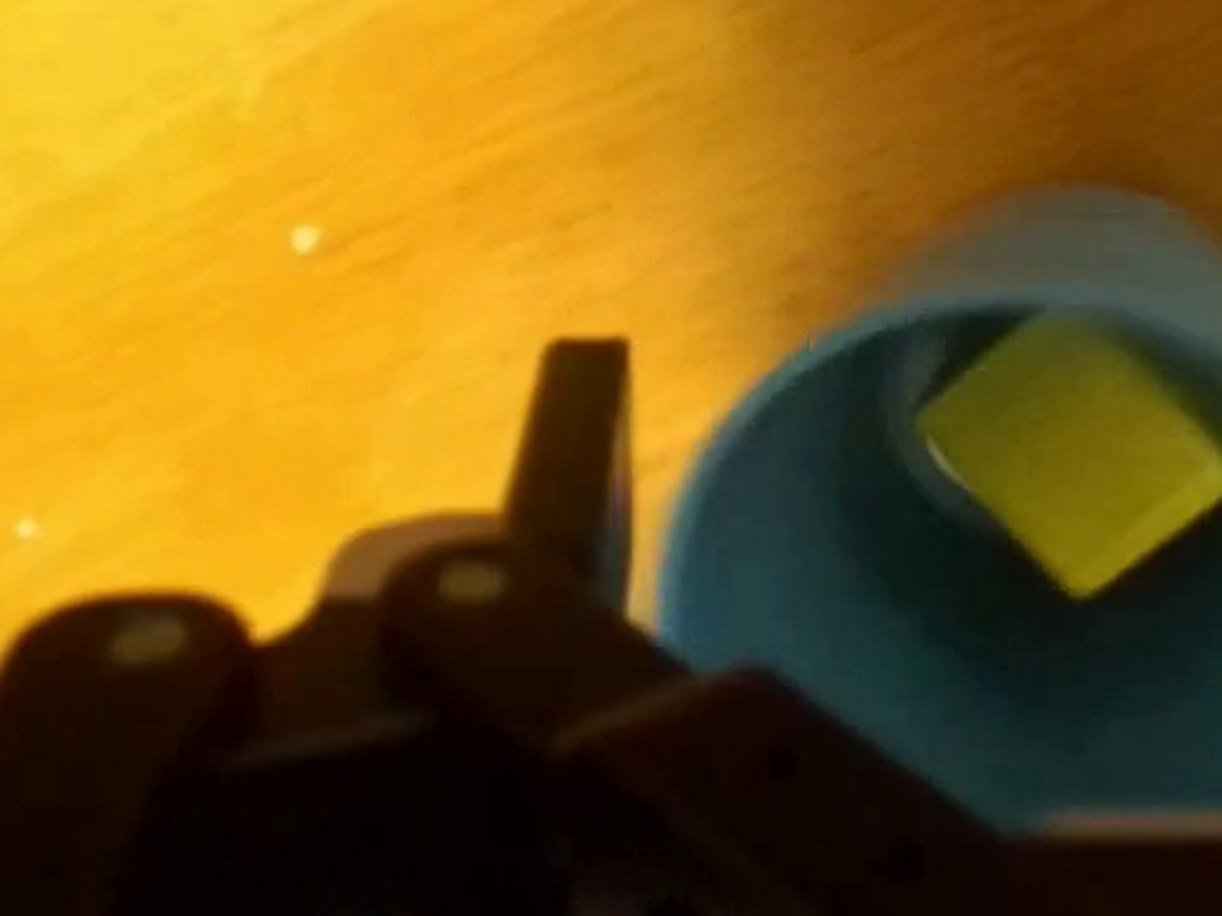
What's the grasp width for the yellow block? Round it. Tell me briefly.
A gripper closing on the yellow block needs an opening of about 4 centimetres.
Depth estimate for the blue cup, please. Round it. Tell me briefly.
The z-distance from the camera to the blue cup is 25 centimetres.
